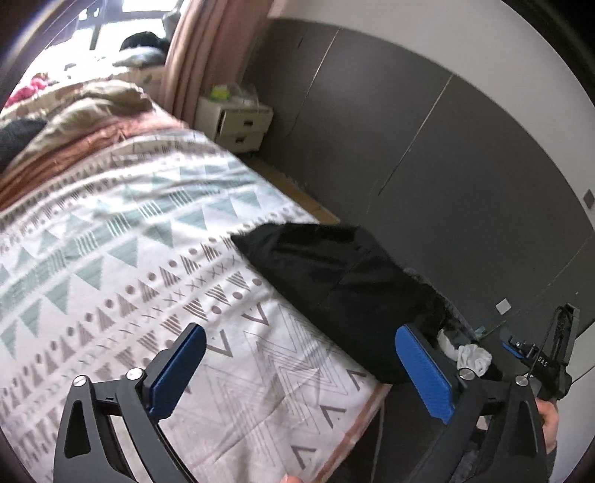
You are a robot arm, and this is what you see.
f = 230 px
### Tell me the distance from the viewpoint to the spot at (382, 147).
Relative to the camera, the spot at (382, 147) sits at a depth of 107.9 cm.

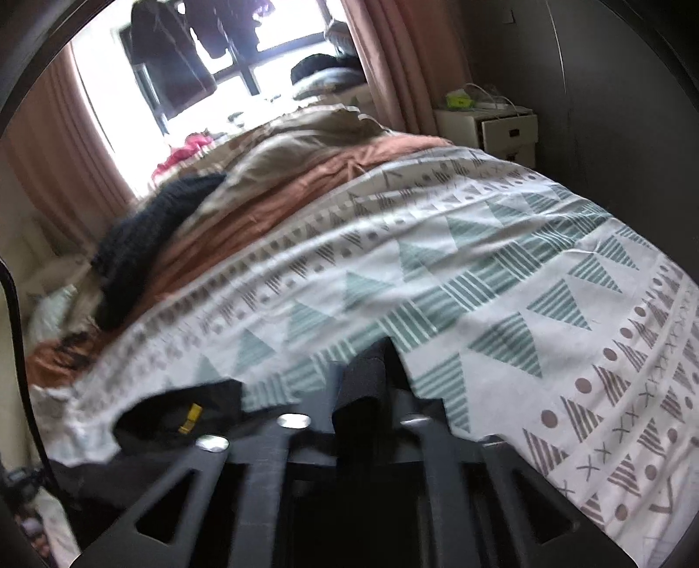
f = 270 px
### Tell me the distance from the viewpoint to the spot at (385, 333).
Relative to the camera, the spot at (385, 333) sits at a depth of 27.7 cm.

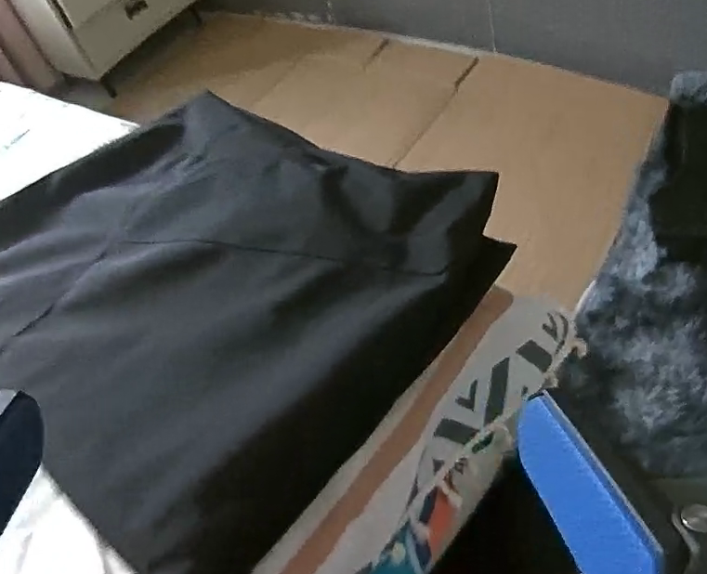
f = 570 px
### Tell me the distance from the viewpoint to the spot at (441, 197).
Relative to the camera, the spot at (441, 197) sits at a depth of 32.4 cm.

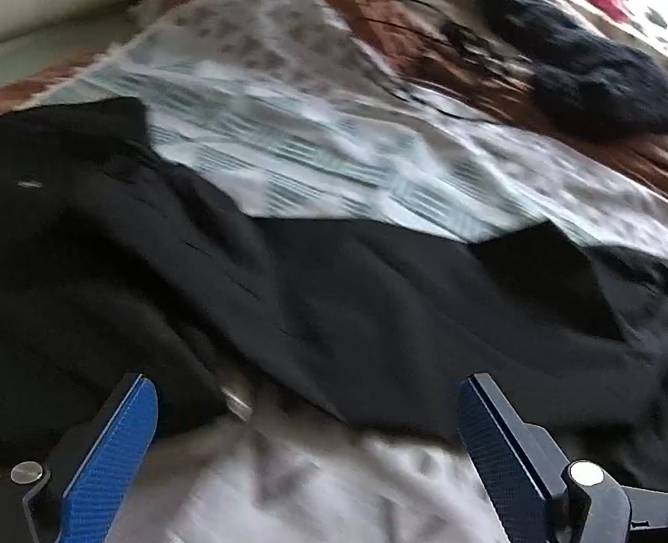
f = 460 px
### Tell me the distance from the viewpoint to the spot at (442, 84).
Relative to the camera, the spot at (442, 84) sits at a depth of 71.9 cm.

